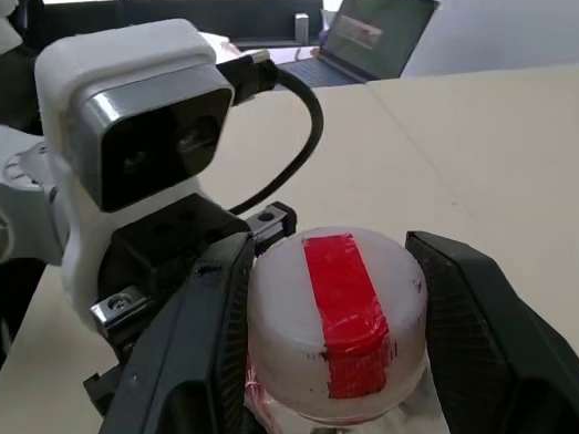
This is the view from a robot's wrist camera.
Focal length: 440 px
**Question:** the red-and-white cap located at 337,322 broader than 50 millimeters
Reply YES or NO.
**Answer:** NO

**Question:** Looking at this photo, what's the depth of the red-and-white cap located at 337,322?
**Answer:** 80 millimeters.

